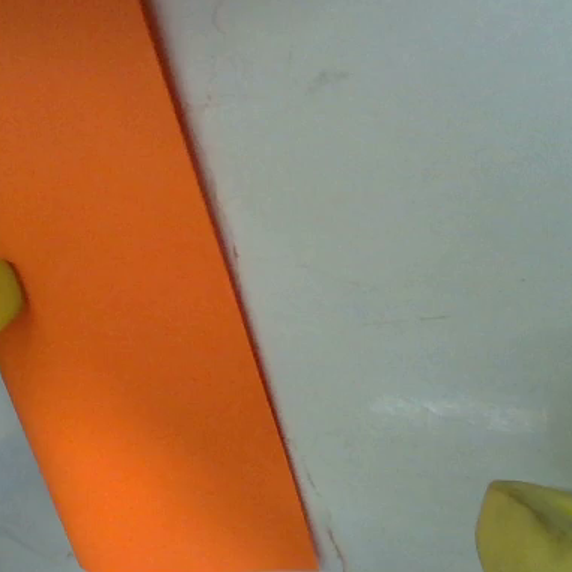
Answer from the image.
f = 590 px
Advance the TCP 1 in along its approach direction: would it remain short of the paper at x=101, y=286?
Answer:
Yes.
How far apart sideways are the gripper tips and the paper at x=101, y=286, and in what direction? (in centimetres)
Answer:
2.9 cm to the left.
